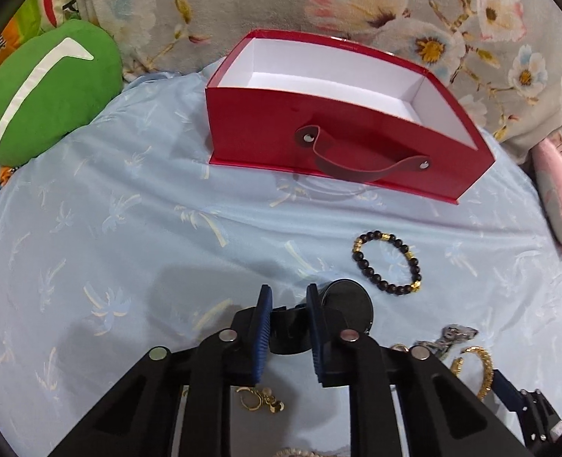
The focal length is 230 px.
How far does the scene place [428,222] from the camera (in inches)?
8.75

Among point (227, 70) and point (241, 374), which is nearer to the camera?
point (241, 374)

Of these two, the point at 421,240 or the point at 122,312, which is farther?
the point at 421,240

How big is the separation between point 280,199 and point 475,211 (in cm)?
29.1

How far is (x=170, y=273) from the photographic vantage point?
157 millimetres

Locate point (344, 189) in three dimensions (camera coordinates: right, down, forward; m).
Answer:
(0.065, -0.040, 0.233)

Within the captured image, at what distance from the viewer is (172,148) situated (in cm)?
24.3

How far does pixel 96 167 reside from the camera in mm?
210

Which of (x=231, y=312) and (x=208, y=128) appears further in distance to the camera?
(x=208, y=128)

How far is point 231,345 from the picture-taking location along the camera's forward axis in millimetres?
72

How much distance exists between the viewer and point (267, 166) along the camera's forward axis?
239 millimetres

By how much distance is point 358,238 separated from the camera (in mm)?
195

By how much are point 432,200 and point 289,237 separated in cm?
20.1

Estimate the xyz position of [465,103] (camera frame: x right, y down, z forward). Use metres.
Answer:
(0.449, -0.311, 0.376)

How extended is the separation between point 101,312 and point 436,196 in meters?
0.373

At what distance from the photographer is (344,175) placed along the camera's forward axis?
0.198m

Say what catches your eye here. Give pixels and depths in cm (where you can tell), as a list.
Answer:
- black watch (348, 304): 14.3 cm
- green cushion (49, 94)
- open red box (326, 143): 19.3 cm

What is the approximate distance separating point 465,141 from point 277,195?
27.3cm
